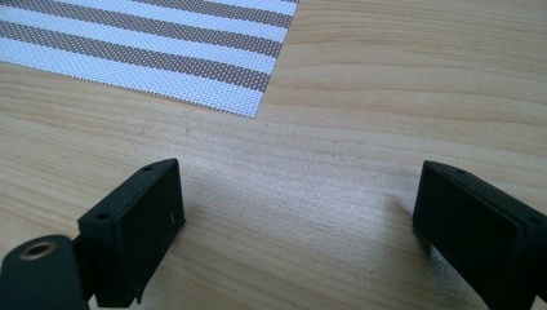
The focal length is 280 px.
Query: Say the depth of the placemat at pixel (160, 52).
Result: 14.0 cm
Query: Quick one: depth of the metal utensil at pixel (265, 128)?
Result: I don't see any metal utensil in this image.
